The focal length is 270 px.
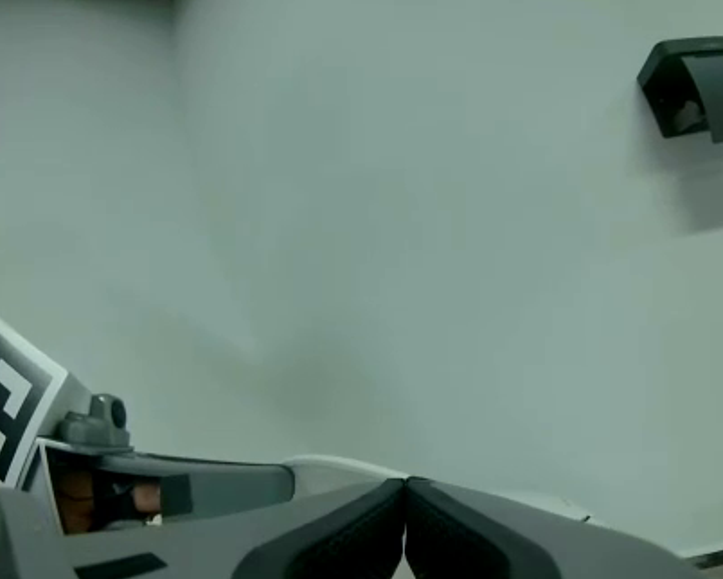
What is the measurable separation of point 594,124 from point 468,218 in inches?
9.36

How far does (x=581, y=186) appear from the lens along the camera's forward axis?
1.013 feet

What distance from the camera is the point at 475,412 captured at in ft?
1.503

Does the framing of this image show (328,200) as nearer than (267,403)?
Yes

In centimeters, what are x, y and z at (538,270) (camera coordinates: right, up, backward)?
(26.6, 3.7, -36.3)

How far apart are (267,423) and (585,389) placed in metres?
0.830

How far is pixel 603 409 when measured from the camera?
0.316m

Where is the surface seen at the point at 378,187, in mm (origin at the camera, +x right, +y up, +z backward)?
(28, 186, -497)

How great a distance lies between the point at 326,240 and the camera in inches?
23.09

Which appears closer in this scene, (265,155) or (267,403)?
(265,155)

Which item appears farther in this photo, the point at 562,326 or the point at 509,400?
the point at 509,400

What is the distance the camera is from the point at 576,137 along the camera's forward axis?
301 mm

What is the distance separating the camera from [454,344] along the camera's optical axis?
0.463 m

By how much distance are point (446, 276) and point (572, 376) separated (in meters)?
0.276

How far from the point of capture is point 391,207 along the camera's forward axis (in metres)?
0.489

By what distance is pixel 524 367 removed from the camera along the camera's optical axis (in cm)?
39.4

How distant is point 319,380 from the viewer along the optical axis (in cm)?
69.3

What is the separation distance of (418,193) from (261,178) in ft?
1.376

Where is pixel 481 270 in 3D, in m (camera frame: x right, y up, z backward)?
(0.192, 0.035, -0.416)

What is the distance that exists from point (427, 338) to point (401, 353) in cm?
6.7
